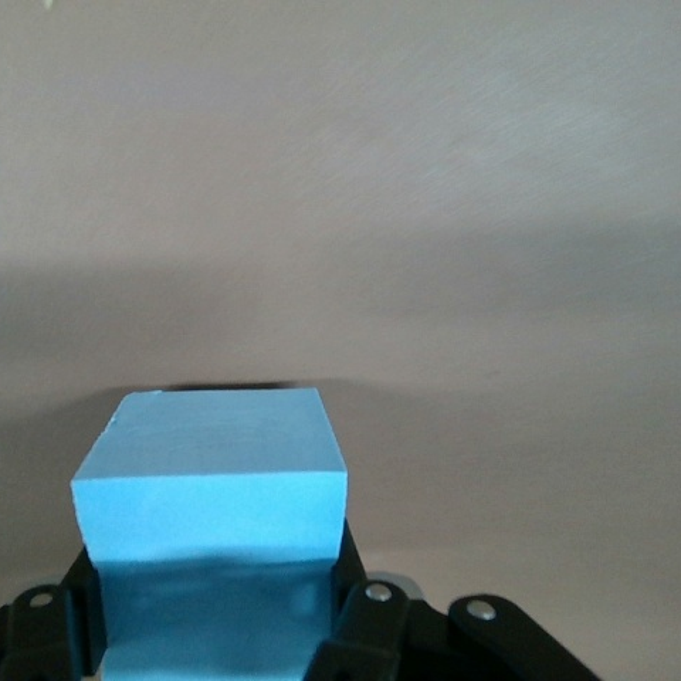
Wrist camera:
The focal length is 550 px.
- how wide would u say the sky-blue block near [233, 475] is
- 6.2 cm.
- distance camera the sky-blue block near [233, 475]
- 12.5 cm.
